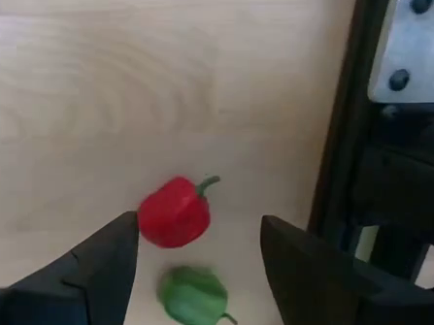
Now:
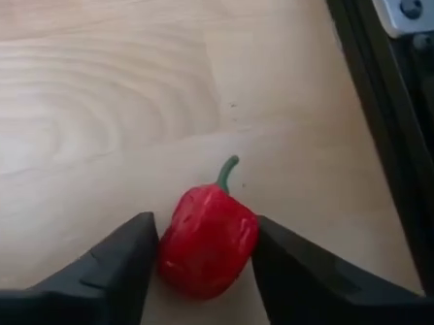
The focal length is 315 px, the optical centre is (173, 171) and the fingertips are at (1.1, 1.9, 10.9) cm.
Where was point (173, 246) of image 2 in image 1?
[154, 215]
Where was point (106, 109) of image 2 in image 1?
[117, 96]
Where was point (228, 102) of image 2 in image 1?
[219, 108]
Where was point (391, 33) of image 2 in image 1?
[369, 97]
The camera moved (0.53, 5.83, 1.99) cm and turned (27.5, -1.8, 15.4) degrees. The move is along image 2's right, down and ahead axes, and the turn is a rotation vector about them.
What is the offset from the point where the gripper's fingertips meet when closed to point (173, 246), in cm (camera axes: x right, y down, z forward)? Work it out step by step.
Same point in image 1: (154, 215)
Lens distortion: small
Corrected for the turn = (154, 215) rotated by (-27.5, 1.8, -15.4) degrees = (200, 396)
Disparity in y = 396 - 246 = 150 px
Pixels from centre = 396 - 171 = 225 px
Depth = (focal length · move down - pixels from centre · move ahead) / disparity = (315 · 5.83 - 225 · 1.99) / 150 = (1836.45 - 447.75) / 150 = 1388.7 / 150 = 9.3 cm
Right of the camera = (x - centre x) · depth / focal length = (173 - 173) · 9.3 / 315 = 0.0 cm
Down from the camera = (y - centre y) · depth / focal length = (246 - 171) · 9.3 / 315 = 2.2 cm
Offset = (right, down, depth) - fingertips = (0.0, 2.2, 9.3) - (1.1, 1.9, 10.9) = (-1.1, 0.3, -1.6) cm
Between the fingers? yes
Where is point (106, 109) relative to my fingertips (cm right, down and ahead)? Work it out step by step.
Same point in image 1: (117, 96)
Lens distortion: small
Corrected for the turn = (117, 96) rotated by (-27.5, 1.8, -15.4) degrees = (129, 265)
Disparity in y = 265 - 109 = 156 px
Pixels from centre = 265 - 171 = 94 px
Depth = (focal length · move down - pixels from centre · move ahead) / disparity = (315 · 5.83 - 94 · 1.99) / 156 = (1836.45 - 187.06) / 156 = 1649.39 / 156 = 10.6 cm
Right of the camera = (x - centre x) · depth / focal length = (106 - 173) · 10.6 / 315 = -2.3 cm
Down from the camera = (y - centre y) · depth / focal length = (109 - 171) · 10.6 / 315 = -2.1 cm
Offset = (right, down, depth) - fingertips = (-2.3, -2.1, 10.6) - (1.1, 1.9, 10.9) = (-3.4, -4.0, -0.3) cm
Between the fingers? no
